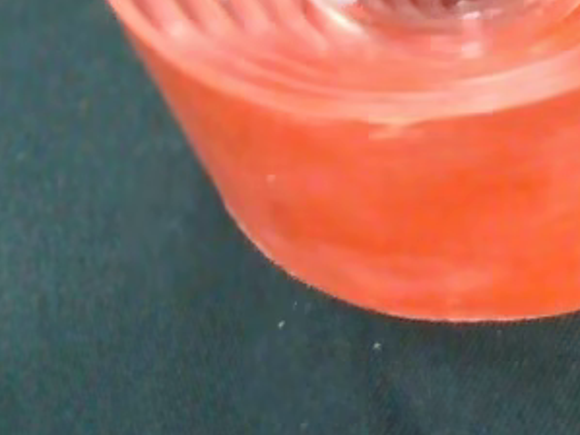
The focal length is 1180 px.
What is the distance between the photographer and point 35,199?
19.3cm

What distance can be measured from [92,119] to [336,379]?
0.066 m

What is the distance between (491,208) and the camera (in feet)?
0.445

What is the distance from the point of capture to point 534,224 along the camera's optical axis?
5.47 inches

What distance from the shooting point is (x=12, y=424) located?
0.563 feet

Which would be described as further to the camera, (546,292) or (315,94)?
(546,292)

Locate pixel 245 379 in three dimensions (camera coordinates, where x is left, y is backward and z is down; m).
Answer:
(0.006, -0.166, 0.022)

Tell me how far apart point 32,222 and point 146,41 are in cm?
6.2

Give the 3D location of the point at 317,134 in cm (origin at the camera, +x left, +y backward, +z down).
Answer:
(-0.3, -12.8, -0.9)

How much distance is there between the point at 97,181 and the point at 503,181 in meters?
0.081

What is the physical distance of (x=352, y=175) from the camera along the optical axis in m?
0.134

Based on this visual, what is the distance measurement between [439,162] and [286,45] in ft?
0.105

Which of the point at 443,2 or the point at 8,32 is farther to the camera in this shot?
the point at 8,32

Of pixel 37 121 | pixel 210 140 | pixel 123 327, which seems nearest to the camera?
pixel 210 140

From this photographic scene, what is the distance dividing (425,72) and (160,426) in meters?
0.062

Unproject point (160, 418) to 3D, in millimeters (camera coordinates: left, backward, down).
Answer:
(18, -166, 27)

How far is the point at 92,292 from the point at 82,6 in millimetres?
60

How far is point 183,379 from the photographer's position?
0.169 m

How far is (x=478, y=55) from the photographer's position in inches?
5.76

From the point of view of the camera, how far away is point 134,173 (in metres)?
0.191

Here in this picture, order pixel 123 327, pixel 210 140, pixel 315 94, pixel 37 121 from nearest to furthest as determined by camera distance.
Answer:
pixel 315 94 < pixel 210 140 < pixel 123 327 < pixel 37 121

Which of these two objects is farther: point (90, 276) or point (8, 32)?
point (8, 32)

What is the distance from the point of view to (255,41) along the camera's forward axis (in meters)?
0.148
